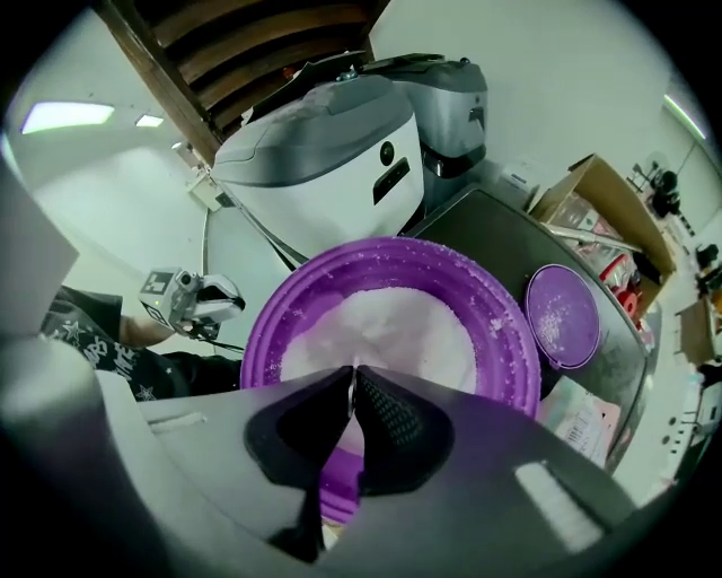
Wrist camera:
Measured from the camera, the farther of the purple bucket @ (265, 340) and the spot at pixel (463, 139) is the spot at pixel (463, 139).
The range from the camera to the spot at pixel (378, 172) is 33 centimetres.
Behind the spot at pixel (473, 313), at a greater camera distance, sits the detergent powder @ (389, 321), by 5 centimetres.
